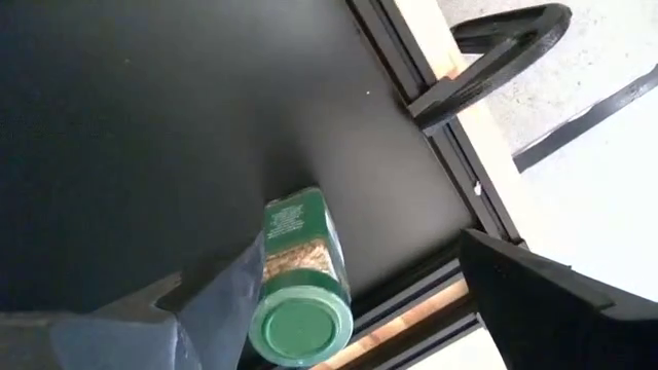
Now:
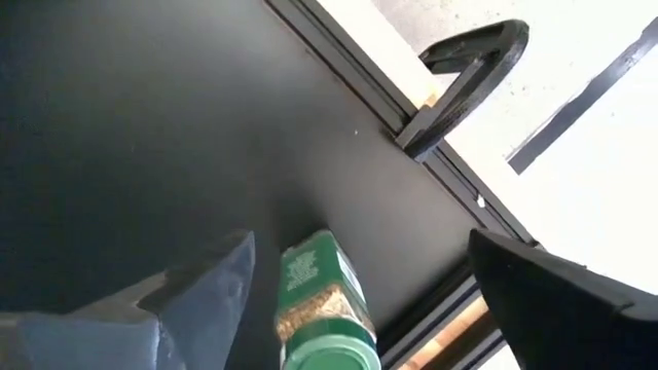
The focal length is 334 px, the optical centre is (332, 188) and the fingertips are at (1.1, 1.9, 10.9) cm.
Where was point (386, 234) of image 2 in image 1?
[375, 204]
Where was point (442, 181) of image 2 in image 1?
[444, 160]
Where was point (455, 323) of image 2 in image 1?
[425, 305]
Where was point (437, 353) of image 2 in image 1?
[400, 330]
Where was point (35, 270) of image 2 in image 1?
out of view
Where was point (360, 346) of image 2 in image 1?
[336, 303]
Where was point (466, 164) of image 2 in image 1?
[472, 149]
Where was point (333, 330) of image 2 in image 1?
[311, 282]
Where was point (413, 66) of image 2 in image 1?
[443, 34]
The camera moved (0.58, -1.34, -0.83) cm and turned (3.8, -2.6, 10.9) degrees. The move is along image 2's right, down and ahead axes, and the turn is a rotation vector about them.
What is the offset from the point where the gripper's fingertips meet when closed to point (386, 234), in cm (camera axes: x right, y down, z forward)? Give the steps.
Match in image 1: (375, 204)
Lens distortion: small
Corrected for the turn = (375, 204) rotated by (-3.8, 2.6, -10.9) degrees = (395, 216)
Shift in y = 216 − 234 = -18 px
Pixels from centre = 216 − 188 = 28 px
Depth = (focal length × move down − pixels from centre × move ahead) ÷ shift = (334 × (-1.34) − 28 × (-0.83)) ÷ (-18) = (-447.56 − (-23.24)) ÷ (-18) = -424.32 ÷ (-18) = 23.6 cm
Right of the camera = (x − centre x) × depth ÷ focal length = (386 − 332) × 23.6 ÷ 334 = 3.8 cm
Down from the camera = (y − centre y) × depth ÷ focal length = (234 − 188) × 23.6 ÷ 334 = 3.3 cm
From the fingertips = (right, down, depth) − fingertips = (3.8, 3.3, 23.6) − (1.1, 1.9, 10.9) = (2.7, 1.4, 12.7) cm
Is that point where the fingertips would close? no
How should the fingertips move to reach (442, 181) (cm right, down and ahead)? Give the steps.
Match in image 1: (444, 160)
Lens distortion: small
Corrected for the turn = (444, 160) rotated by (-3.8, 2.6, -10.9) degrees = (455, 160)
Shift in y = 160 − 181 = -21 px
Pixels from centre = 160 − 188 = -28 px
Depth = (focal length × move down − pixels from centre × move ahead) ÷ shift = (334 × (-1.34) − (-28) × (-0.83)) ÷ (-21) = (-447.56 − 23.24) ÷ (-21) = -470.8 ÷ (-21) = 22.4 cm
Right of the camera = (x − centre x) × depth ÷ focal length = (442 − 332) × 22.4 ÷ 334 = 7.4 cm
Down from the camera = (y − centre y) × depth ÷ focal length = (181 − 188) × 22.4 ÷ 334 = -0.5 cm
From the fingertips = (right, down, depth) − fingertips = (7.4, -0.5, 22.4) − (1.1, 1.9, 10.9) = (6.3, -2.4, 11.5) cm
Is that point where the fingertips would close? no
